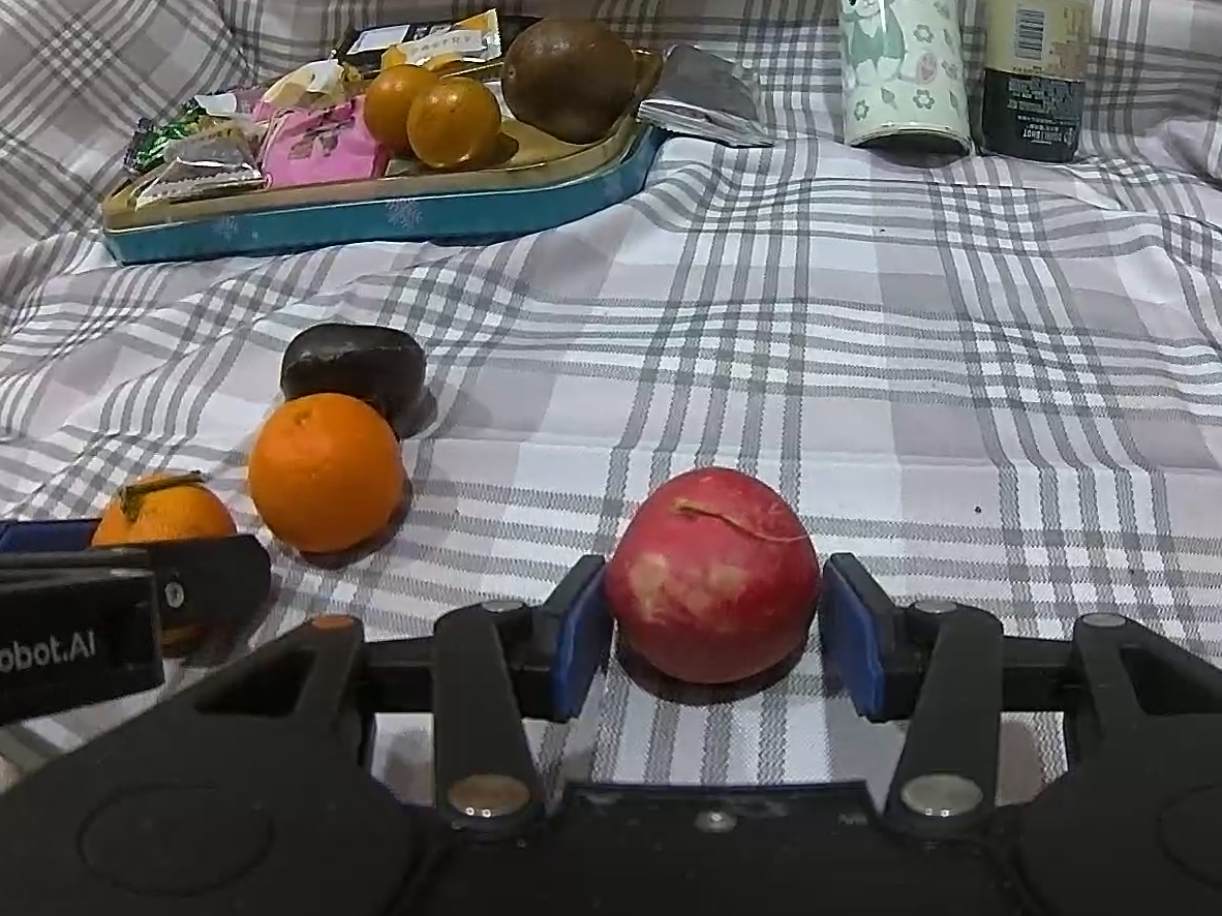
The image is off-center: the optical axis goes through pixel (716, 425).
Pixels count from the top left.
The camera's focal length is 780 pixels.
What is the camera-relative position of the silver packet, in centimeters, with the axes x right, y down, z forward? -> [-0.7, -14.3, 36.3]
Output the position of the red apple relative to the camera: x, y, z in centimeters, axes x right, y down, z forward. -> [-0.1, 3.0, 12.3]
